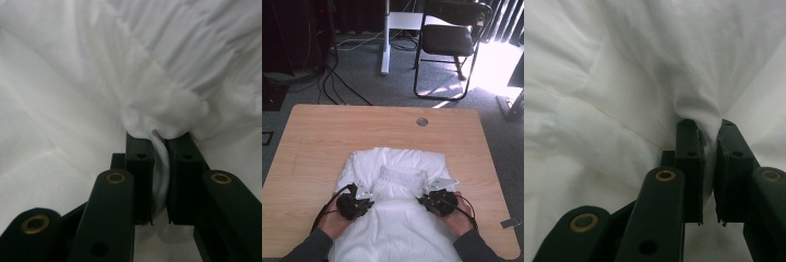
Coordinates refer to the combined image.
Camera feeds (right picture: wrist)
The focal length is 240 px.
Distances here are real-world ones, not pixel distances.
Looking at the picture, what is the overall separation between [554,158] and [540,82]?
4.6 centimetres

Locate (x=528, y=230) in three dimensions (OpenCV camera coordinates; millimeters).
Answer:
(-71, 57, 143)

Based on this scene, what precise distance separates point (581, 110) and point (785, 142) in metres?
0.12

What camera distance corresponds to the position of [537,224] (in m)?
0.14

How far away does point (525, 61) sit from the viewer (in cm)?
14.9

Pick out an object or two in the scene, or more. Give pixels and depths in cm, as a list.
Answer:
- cloth (699,109): 11.0 cm

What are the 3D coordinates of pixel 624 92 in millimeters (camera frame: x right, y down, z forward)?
(-18, -23, 141)

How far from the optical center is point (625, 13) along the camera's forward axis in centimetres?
12.0

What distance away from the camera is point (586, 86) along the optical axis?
145 millimetres

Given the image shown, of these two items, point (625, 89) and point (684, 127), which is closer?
point (684, 127)

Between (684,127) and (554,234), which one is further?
(684,127)

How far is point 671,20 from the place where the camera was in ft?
0.38

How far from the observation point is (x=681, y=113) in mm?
115

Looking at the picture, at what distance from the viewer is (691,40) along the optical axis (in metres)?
0.12

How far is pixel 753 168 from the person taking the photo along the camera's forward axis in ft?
0.24

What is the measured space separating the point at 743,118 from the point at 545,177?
123 millimetres

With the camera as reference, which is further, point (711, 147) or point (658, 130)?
point (658, 130)

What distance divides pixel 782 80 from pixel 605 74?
10.5cm
